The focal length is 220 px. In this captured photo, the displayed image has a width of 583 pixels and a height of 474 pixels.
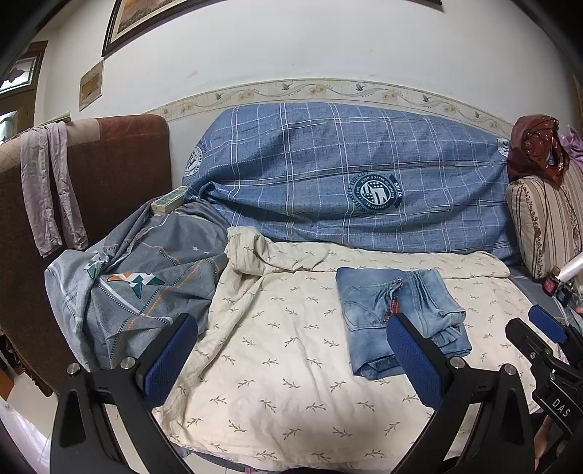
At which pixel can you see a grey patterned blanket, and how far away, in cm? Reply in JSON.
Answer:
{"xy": [138, 276], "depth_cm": 32.8}

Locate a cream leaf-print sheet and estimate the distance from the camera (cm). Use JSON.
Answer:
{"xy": [292, 349], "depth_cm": 32.6}

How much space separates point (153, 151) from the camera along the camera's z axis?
76.4 centimetres

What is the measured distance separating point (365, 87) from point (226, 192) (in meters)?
0.692

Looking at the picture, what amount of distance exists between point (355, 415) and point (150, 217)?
25.21 inches

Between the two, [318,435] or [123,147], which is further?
[123,147]

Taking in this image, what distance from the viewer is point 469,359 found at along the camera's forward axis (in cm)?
25.0

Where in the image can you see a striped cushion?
[543, 219]

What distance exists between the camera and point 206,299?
40.3 cm

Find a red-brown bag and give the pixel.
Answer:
(535, 146)

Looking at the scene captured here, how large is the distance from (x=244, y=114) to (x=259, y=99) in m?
0.237

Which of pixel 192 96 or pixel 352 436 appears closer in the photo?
pixel 352 436

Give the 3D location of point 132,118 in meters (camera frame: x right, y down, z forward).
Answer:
(-0.627, -0.521, 0.598)

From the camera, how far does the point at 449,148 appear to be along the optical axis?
0.511m

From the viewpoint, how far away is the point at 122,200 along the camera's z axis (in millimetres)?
640

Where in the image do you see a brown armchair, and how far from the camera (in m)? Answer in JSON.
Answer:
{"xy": [109, 171], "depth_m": 0.546}

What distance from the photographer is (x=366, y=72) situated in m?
0.645

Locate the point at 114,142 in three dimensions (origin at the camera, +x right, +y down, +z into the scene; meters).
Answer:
(-0.625, -0.382, 0.535)

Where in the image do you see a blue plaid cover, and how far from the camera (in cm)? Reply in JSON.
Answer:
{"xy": [346, 175], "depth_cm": 58.4}

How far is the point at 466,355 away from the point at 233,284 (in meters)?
0.467

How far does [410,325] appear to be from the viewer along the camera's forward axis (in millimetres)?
92

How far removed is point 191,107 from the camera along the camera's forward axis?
0.791 m

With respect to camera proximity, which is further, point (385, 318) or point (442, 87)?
point (442, 87)
